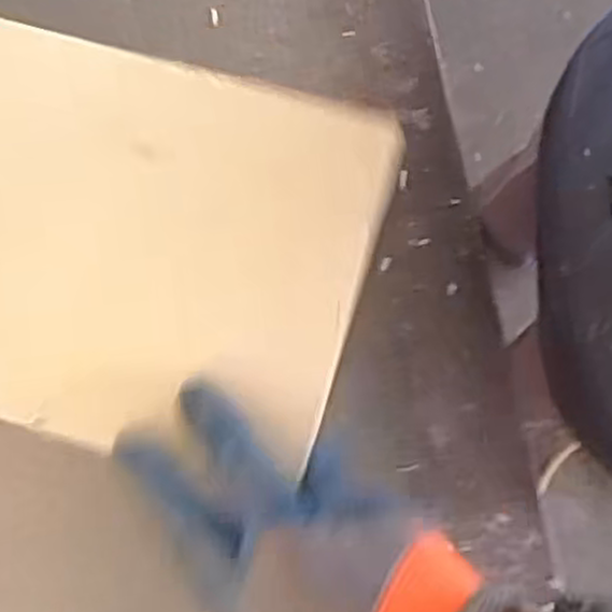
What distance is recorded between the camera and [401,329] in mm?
548

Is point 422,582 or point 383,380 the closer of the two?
point 422,582

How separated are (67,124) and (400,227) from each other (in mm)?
232

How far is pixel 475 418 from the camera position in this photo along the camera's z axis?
548 mm

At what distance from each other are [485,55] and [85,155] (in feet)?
3.46

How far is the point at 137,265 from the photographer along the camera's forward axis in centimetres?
43.7

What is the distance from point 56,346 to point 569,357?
0.42 metres

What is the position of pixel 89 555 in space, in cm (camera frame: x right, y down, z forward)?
(-13.4, 15.2, 52.9)

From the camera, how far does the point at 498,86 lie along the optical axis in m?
1.37

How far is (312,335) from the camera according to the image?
428mm

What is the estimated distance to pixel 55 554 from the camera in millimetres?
531

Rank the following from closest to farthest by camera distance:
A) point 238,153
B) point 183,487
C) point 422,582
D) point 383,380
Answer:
1. point 422,582
2. point 183,487
3. point 238,153
4. point 383,380

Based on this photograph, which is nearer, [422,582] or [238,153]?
[422,582]

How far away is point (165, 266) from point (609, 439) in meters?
0.41

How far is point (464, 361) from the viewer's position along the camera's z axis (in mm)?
552

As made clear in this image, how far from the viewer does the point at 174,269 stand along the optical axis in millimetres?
436

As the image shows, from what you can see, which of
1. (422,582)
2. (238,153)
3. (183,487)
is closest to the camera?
(422,582)

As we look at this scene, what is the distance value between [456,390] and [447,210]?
0.12 metres

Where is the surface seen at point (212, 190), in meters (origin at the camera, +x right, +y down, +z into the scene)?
(-0.050, -0.063, 0.440)

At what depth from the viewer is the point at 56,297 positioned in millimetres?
435

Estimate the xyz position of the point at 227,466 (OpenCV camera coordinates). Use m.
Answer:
(-0.037, 0.074, 0.399)

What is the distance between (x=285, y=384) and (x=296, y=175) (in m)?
0.11
